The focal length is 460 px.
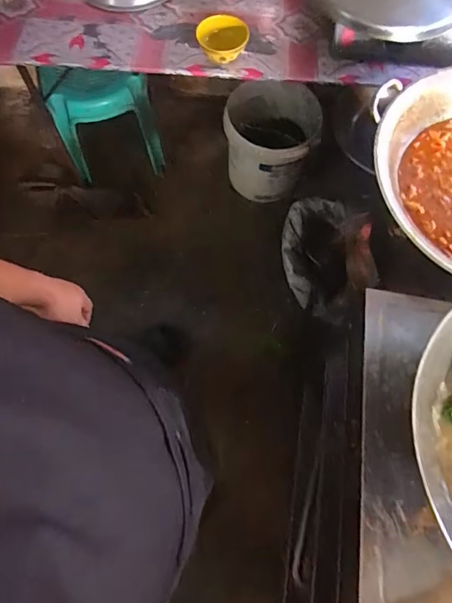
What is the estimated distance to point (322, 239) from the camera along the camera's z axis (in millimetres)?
1496

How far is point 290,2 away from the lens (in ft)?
3.29

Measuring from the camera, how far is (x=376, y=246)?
3.650 feet

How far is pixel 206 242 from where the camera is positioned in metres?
1.81

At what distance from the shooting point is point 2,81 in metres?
1.69

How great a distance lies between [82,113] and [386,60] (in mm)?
857

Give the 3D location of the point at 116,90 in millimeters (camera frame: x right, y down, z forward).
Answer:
(-321, -627, 1267)

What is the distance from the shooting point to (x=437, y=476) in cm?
64.5

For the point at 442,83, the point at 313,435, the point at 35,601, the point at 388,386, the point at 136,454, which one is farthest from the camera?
the point at 313,435

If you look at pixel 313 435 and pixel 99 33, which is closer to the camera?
pixel 99 33

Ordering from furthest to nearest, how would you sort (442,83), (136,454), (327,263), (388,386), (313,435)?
(327,263), (313,435), (442,83), (388,386), (136,454)

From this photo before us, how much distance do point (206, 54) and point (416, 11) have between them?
0.48 meters

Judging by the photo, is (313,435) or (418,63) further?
(313,435)

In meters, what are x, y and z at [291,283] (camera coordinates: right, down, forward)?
(0.209, -0.070, 1.472)

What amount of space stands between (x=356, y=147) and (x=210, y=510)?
3.630 ft

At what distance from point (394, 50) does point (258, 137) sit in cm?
50.2

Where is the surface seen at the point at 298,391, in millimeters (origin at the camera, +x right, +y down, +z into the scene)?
(222, 254, 1458)

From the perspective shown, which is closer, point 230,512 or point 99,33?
point 99,33

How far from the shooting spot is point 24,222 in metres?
1.67

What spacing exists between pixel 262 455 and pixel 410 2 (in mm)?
1221

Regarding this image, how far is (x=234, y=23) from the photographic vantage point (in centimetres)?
94.0

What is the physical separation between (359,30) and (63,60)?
0.66 metres

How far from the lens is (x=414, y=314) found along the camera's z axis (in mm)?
762
